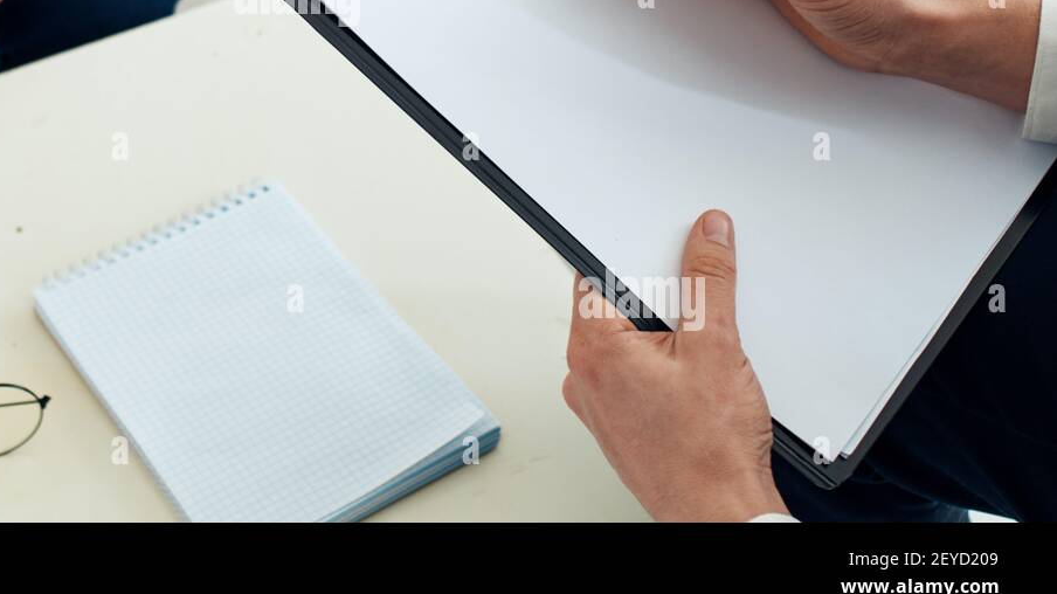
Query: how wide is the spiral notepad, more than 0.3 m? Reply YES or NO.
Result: NO
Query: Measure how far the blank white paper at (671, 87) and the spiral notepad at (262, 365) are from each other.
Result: 0.222 m
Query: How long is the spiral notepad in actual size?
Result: 0.203 m
